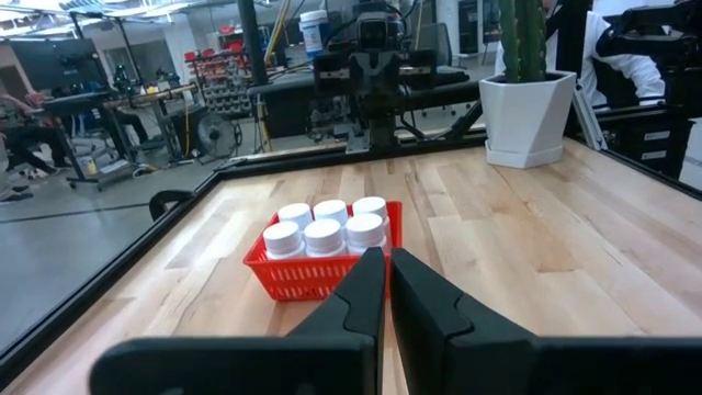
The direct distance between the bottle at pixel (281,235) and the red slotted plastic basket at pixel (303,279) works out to 1.8 inches.
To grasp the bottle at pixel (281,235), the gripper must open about 1.3 inches.
